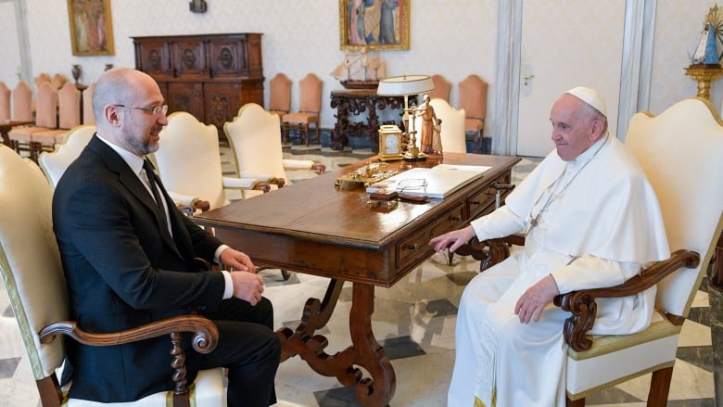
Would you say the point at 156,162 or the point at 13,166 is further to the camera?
the point at 156,162

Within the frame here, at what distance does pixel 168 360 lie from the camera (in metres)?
1.91

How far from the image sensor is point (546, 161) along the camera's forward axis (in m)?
2.66

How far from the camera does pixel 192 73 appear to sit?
10844mm

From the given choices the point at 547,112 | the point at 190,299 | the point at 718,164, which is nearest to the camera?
the point at 190,299

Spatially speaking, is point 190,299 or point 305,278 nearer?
point 190,299

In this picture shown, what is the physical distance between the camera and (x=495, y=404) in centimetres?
224

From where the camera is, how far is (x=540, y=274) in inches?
94.4

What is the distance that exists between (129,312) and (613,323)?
1.62m

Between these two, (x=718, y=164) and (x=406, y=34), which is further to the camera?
(x=406, y=34)

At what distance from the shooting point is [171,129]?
3850 millimetres

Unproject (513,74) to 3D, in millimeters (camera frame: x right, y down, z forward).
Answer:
(2179, -1852, 8906)

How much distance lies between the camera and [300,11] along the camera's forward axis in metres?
10.4

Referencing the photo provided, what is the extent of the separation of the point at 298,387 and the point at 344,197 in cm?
90

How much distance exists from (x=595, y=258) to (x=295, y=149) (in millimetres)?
8137

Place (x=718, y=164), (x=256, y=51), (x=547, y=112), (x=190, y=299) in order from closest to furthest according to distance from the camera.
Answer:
(x=190, y=299), (x=718, y=164), (x=547, y=112), (x=256, y=51)

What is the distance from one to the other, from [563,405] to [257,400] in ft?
3.48

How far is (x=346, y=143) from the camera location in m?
10.1

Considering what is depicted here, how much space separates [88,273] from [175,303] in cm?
27

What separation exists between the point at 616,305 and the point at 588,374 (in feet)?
0.88

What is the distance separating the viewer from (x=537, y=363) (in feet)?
7.16

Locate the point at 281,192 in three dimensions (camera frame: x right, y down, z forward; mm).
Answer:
(-403, -56, 3115)

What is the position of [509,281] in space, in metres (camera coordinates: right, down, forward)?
(0.61, 0.32, 2.57)
